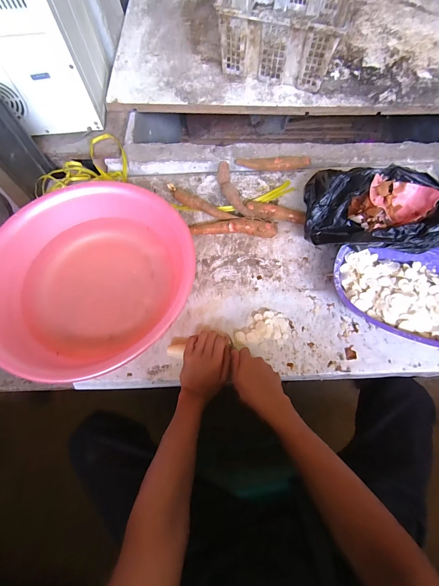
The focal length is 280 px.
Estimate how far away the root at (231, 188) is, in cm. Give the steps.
Edges: (220, 162), (250, 218)
Physical size ~ 16.4 cm
Size in pixels = sqrt((250 - 220)**2 + (218 - 162)**2) = 64 px
Distance = focal length * physical size / size in pixels = 280 * 16.4 / 64 = 71.8 cm
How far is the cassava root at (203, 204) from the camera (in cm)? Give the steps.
Edges: (168, 183), (235, 218)
Physical size ~ 19.2 cm
Size in pixels = sqrt((235 - 168)**2 + (218 - 183)**2) = 76 px
Distance = focal length * physical size / size in pixels = 280 * 19.2 / 76 = 70.7 cm
